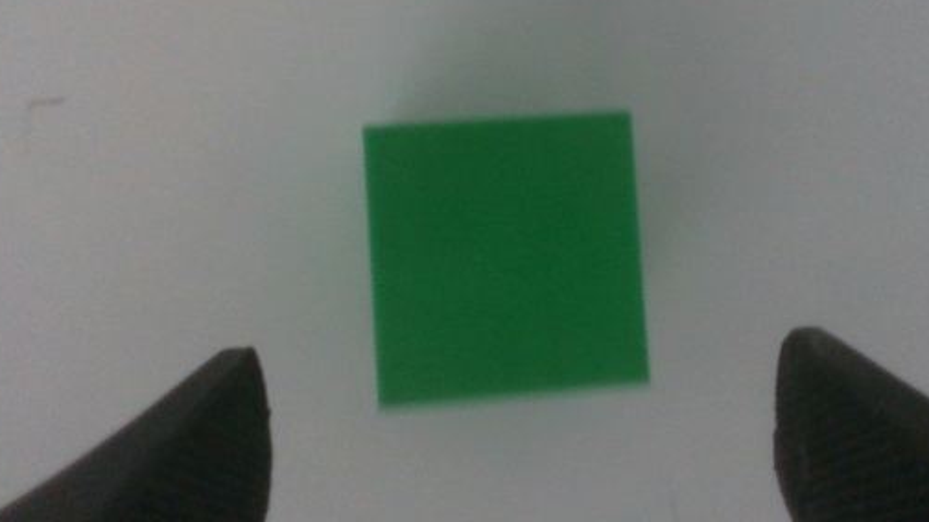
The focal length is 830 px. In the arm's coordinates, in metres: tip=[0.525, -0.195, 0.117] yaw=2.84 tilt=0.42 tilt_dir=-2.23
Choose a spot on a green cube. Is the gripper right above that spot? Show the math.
Green cube: pixel (504, 257)
Spot straight below the gripper: (496, 364)
Offset right in the picture ≈ 0.001 m
Offset up in the picture ≈ 0.020 m
Picture right, in the arm's axes = (cos(yaw), sin(yaw)) = (cos(2.84), sin(2.84)) = (-0.955, 0.297)
Picture up, in the arm's axes = (-sin(yaw), cos(yaw)) = (-0.297, -0.955)
Move = offset right · picture right + offset up · picture up = 0.001 · (-0.955, 0.297) + 0.020 · (-0.297, -0.955) = (-0.007, -0.019) m
Goal = tip + move = (0.525, -0.195) + (-0.007, -0.019) = (0.518, -0.214) m
Distance to move = √((-0.007)² + (-0.019)²) = 0.02025 m
Lined up (within 0.02 m)? 0.02025 ≥ 0.02, so no
